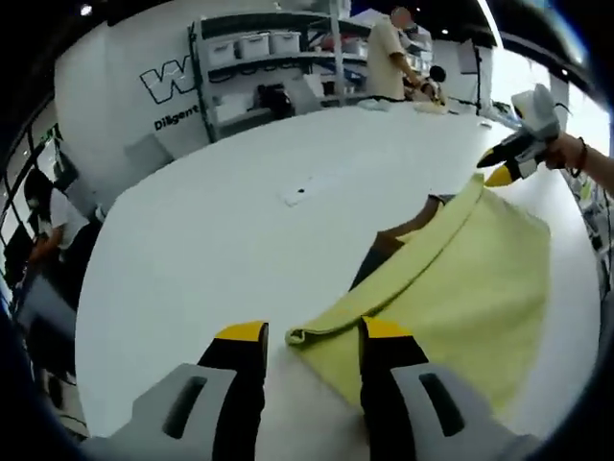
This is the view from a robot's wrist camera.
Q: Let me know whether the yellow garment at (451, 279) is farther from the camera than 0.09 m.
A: yes
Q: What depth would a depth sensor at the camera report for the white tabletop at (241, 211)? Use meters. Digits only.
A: 0.284
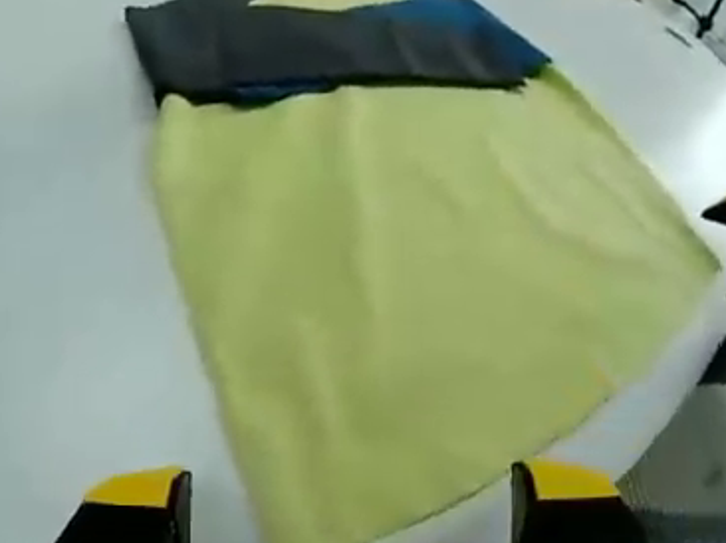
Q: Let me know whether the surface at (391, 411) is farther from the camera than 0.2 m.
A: no
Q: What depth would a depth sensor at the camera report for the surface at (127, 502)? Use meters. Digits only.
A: 0.076
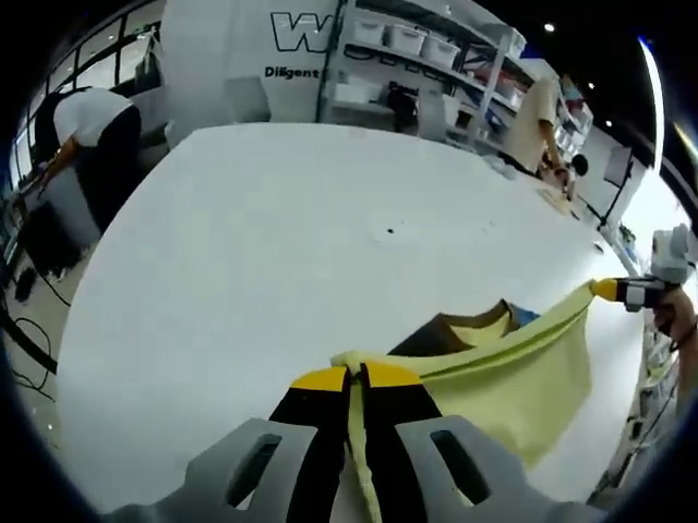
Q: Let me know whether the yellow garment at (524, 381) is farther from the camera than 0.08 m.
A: yes
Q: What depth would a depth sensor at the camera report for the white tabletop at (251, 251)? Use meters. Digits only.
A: 0.255
